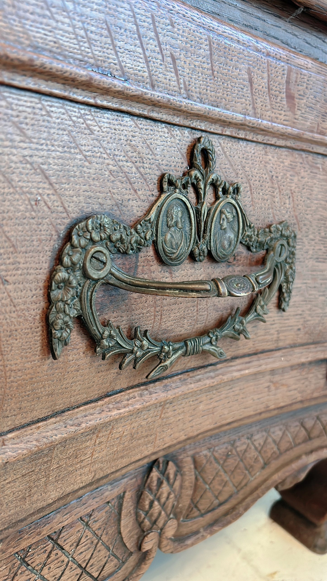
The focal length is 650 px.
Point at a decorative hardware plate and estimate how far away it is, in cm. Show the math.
Location: (172, 248)
Endpoints: (48, 313), (285, 222)
Size in pixels = √((285 - 48)² + (313 - 222)²) = 254 px
True size ≈ 10.5 cm
Depth = focal length · true size / size in pixels = 650 · 10.5 / 254 = 26.9 cm
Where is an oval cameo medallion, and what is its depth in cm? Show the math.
Location: (175, 229)
Endpoints: (173, 265), (178, 193)
Size in pixels = √((178 - 173)² + (265 - 193)²) = 72 px
True size ≈ 3.0 cm
Depth = focal length · true size / size in pixels = 650 · 3.0 / 72 = 27.1 cm
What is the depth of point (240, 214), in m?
0.294
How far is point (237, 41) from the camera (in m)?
0.276
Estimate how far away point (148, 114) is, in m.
0.251
